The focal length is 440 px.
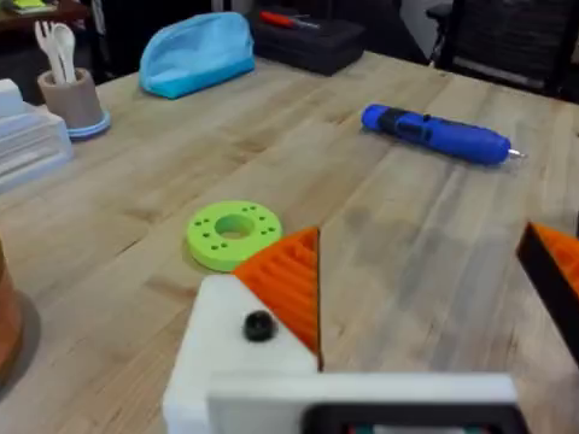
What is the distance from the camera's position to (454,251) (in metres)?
0.438

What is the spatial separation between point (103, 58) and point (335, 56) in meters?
2.322

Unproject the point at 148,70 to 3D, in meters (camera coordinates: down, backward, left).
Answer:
(-0.213, -0.654, 0.203)

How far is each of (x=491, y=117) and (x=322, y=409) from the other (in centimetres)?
71.9

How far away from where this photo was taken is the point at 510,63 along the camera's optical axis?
1.558m

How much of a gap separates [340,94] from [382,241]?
1.257 ft

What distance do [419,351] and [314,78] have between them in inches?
22.83

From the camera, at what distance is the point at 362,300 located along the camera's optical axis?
0.378 m

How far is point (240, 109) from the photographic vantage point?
0.669 meters

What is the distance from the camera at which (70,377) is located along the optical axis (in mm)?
308

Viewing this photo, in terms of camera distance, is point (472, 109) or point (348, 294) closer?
point (348, 294)

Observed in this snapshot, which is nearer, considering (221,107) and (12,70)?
(221,107)

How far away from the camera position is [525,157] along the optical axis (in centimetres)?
61.1

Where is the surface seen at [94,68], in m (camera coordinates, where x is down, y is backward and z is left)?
(-0.891, -2.707, 1.161)

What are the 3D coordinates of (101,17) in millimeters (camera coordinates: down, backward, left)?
(-1124, -2549, 1053)

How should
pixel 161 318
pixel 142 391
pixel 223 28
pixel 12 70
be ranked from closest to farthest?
1. pixel 142 391
2. pixel 161 318
3. pixel 223 28
4. pixel 12 70

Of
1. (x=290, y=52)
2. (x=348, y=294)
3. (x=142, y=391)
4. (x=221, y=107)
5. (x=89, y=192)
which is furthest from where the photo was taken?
(x=290, y=52)

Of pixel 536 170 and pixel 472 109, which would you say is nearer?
pixel 536 170

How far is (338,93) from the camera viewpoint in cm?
75.1

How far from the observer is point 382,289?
0.389m

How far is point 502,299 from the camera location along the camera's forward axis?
1.273 ft

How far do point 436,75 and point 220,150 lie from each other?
52.1 cm

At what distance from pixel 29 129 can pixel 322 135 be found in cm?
35.2
